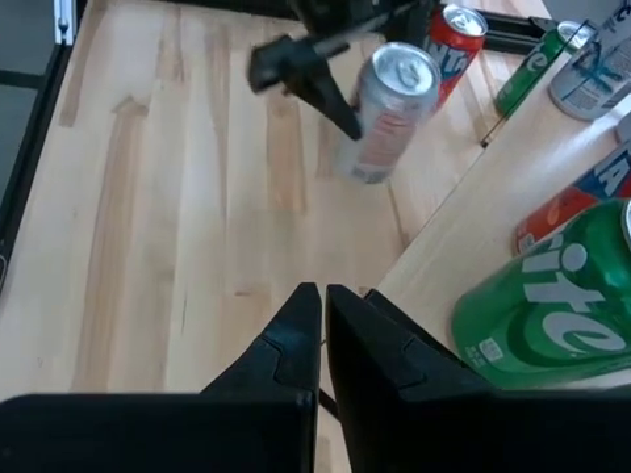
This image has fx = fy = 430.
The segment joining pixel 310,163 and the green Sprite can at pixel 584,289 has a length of 13.8 in.
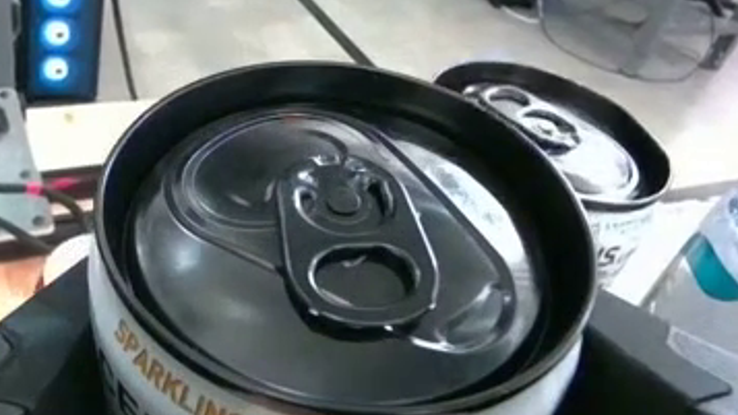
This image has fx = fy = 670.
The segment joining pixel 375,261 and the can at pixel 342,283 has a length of 0.2 in.
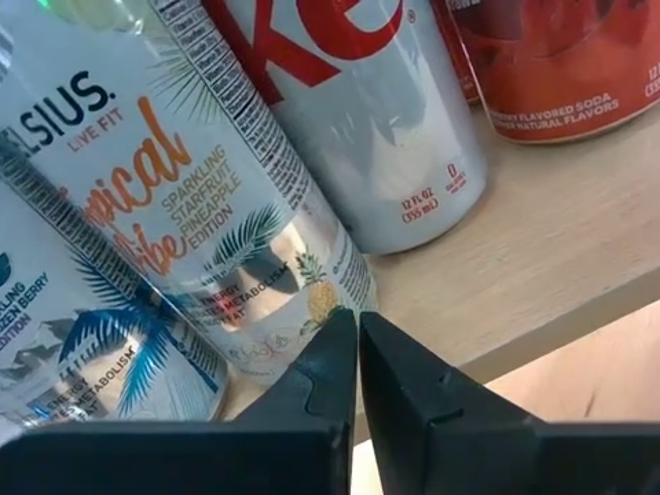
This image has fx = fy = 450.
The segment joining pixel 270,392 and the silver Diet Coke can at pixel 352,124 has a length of 3.3 in.
